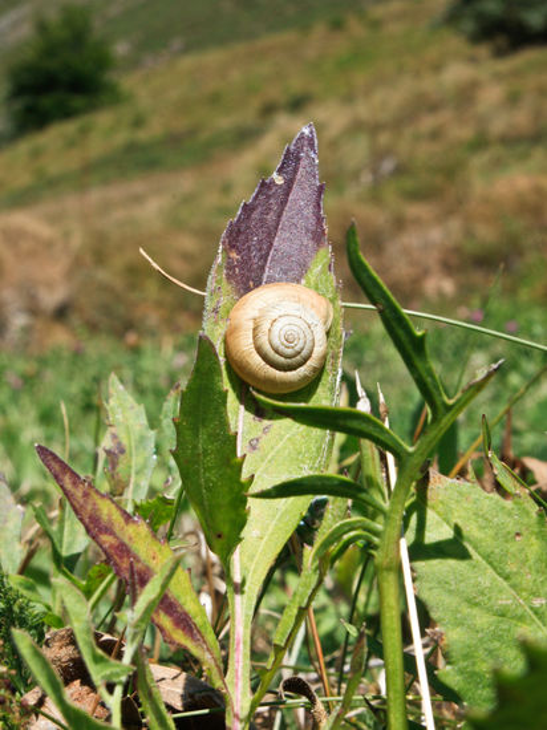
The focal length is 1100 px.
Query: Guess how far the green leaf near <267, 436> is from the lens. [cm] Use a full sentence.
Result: In this image, the depth of the green leaf near <267, 436> is roughly 16.9 centimeters.
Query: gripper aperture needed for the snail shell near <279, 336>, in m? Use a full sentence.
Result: Width-wise, the snail shell near <279, 336> comes in at 0.016 meters.
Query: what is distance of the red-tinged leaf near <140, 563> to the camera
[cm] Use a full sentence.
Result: The red-tinged leaf near <140, 563> lies at roughly 15.0 centimeters from the camera.
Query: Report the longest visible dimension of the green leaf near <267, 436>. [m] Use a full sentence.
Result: From one end to the other, the green leaf near <267, 436> is roughly 0.093 meters.
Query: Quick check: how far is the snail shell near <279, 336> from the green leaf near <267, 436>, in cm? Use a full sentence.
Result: The distance from the snail shell near <279, 336> to the green leaf near <267, 436> is 1.7 centimeters.
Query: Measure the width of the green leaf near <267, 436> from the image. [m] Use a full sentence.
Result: Edge to edge, the green leaf near <267, 436> spans 0.019 meters.
